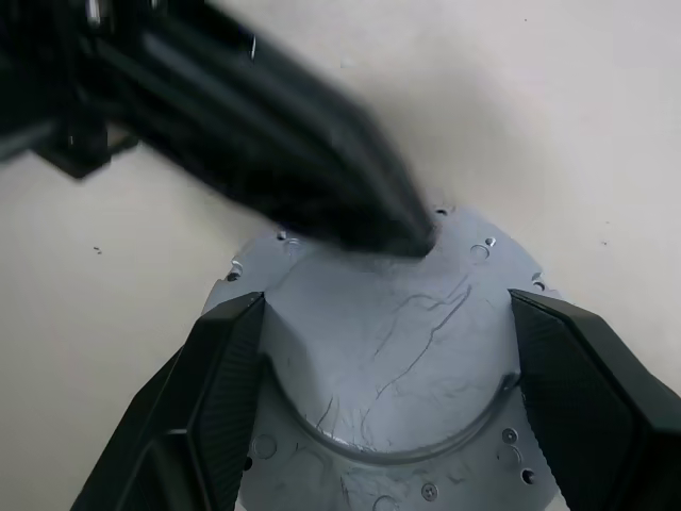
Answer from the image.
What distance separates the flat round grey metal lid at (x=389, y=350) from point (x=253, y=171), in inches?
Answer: 1.8 inches
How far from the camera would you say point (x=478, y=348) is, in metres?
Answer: 0.091 metres
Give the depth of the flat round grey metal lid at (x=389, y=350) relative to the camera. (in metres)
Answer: 0.091 metres
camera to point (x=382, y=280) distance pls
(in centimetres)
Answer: 9.9 centimetres
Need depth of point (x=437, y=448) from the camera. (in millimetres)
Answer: 83 millimetres
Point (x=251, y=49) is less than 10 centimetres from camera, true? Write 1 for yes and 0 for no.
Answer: 1
